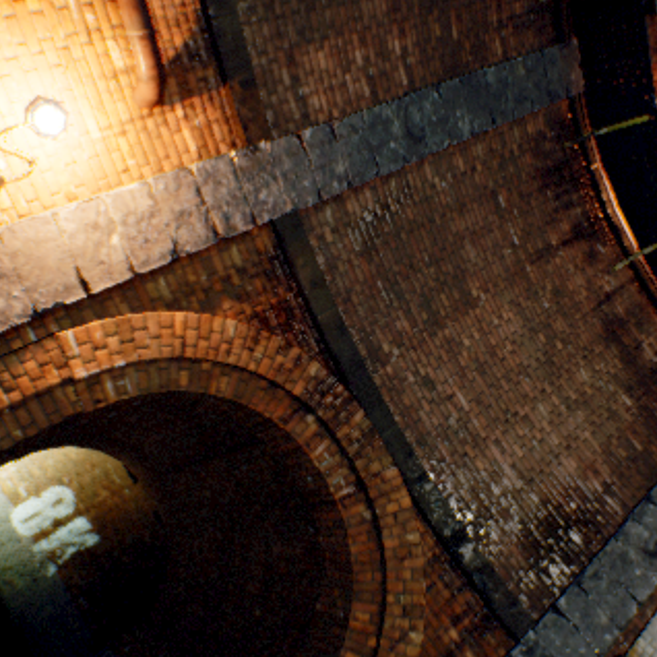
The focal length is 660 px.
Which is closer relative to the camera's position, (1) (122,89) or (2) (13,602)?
(1) (122,89)

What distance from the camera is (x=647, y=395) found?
27.4 feet

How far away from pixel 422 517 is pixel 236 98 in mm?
4396

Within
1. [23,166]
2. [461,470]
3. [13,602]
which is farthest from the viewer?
[13,602]

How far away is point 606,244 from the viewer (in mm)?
9023

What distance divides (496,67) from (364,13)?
1912mm

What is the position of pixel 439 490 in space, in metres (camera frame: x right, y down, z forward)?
(1.20, 1.73, 6.88)

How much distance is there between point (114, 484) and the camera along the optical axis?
62.4 ft

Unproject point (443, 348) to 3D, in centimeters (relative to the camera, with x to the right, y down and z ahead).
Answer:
(134, 23, 741)

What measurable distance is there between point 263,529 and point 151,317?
5.90 m

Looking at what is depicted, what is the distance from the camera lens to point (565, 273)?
8525 mm

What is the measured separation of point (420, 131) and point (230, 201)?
241 cm

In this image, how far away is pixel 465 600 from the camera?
21.2ft

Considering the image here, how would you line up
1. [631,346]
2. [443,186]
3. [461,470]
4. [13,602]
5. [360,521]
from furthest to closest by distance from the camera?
[13,602] → [631,346] → [443,186] → [461,470] → [360,521]

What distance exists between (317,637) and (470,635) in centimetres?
150

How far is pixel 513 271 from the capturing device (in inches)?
320

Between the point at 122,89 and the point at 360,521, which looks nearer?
the point at 122,89

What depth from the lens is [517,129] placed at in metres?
8.31

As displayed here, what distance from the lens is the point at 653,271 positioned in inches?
356

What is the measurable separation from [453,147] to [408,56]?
1145mm

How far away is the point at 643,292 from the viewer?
9.10m

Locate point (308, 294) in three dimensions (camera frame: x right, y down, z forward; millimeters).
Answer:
(-152, -326, 6575)
